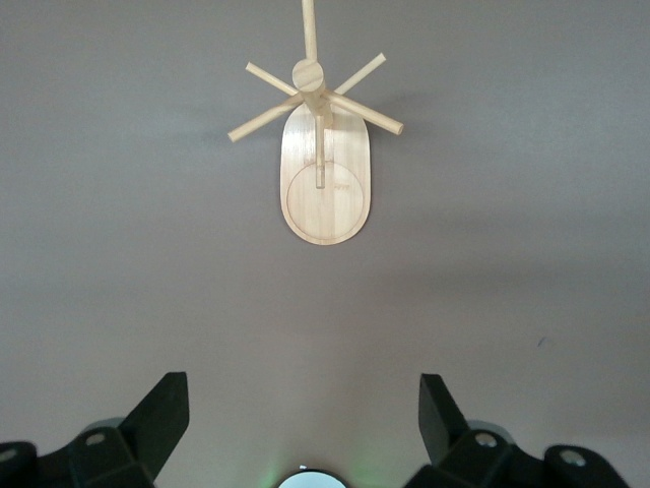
Operator: For this image, is pixel (371,133) less than 1.2m away from the camera?
Robot: yes
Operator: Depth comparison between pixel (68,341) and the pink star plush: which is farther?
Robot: I can't find the pink star plush in this picture.
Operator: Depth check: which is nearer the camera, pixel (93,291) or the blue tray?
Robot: I can't spot any blue tray.
Operator: So how far away from us is pixel (279,139) in this picture?
Robot: Estimated at 0.601m.
